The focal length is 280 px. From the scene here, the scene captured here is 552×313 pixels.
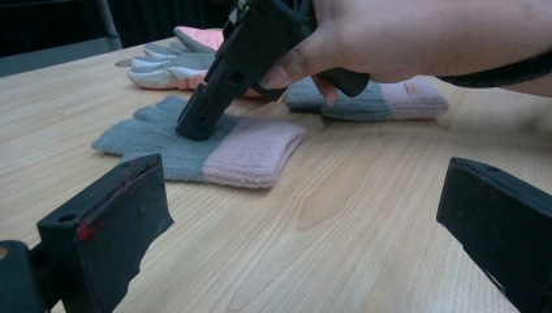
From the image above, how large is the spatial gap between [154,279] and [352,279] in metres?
0.099

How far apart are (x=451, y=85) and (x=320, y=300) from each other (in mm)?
332

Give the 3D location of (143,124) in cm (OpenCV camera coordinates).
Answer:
(-11.6, -2.8, 24.8)

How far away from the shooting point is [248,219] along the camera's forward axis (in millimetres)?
172

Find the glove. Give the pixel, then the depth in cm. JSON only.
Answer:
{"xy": [150, 140], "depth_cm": 22.7}

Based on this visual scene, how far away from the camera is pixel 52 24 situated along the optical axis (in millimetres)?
1259

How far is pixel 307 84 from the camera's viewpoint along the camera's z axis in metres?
0.318

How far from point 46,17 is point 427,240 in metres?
1.672

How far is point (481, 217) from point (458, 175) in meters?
0.013

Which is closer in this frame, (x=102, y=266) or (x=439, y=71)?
(x=102, y=266)

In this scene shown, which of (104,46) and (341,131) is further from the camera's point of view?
(104,46)

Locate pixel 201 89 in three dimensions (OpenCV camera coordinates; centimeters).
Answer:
(-5.7, -5.1, 21.5)

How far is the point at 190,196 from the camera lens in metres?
0.190

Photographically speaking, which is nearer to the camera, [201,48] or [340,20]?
[340,20]

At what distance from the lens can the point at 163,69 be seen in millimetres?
324

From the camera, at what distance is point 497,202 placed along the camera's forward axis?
7.2cm

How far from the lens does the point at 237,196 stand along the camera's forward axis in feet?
0.622

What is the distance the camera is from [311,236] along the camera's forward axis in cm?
16.2
